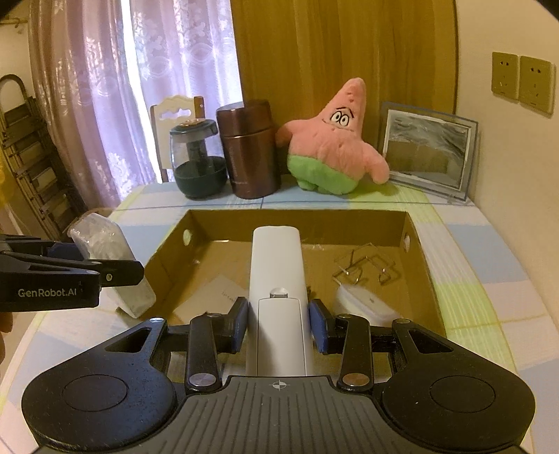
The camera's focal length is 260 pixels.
In this photo, of pixel x=373, y=102 and pixel x=205, y=78, the one closer to the camera is pixel x=373, y=102.
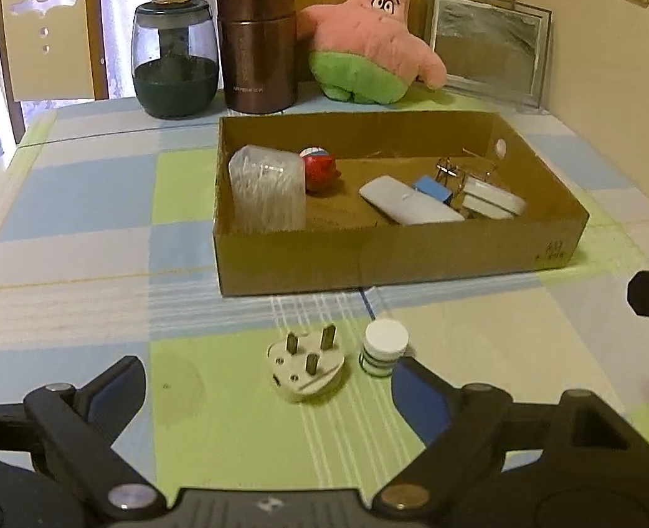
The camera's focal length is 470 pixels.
In this photo, of pixel x=4, y=36 and pixel x=355, y=296, the one closer to the camera is pixel x=355, y=296.
